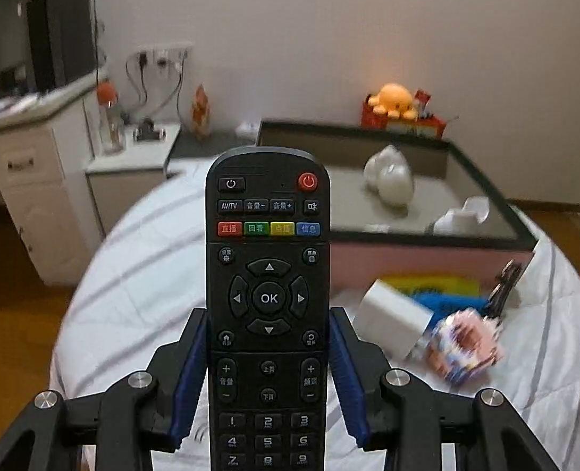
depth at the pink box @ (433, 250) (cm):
25
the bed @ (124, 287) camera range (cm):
24
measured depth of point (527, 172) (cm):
168
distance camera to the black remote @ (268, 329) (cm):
10
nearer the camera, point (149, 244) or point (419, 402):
point (419, 402)
